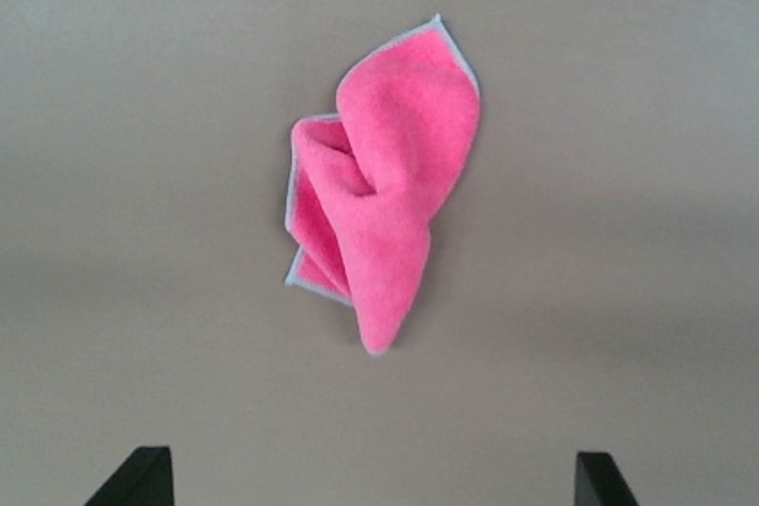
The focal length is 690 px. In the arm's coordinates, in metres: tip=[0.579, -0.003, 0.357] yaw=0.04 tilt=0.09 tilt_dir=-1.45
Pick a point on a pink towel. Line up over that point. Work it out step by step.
Pink towel: at (375, 165)
Where the gripper would land: (401, 216)
Gap right in the picture ≈ -0.017 m
Gap up in the picture ≈ 0.033 m
Picture right, in the arm's axes = (cos(yaw), sin(yaw)) = (cos(0.04), sin(0.04)) = (0.999, 0.040)
Picture up, in the arm's axes = (-sin(yaw), cos(yaw)) = (-0.040, 0.999)
Move = gap right × picture right + gap up × picture up = -0.017 × (0.999, 0.040) + 0.033 × (-0.040, 0.999) = (-0.018, 0.032) m
Goal = tip + move = (0.579, -0.003) + (-0.018, 0.032) = (0.561, 0.029) m
Distance to move = √((-0.018)² + 0.032²) = 0.037 m
Lined up to begin with (within 0.02 m)? 0.037 ≥ 0.02, so no
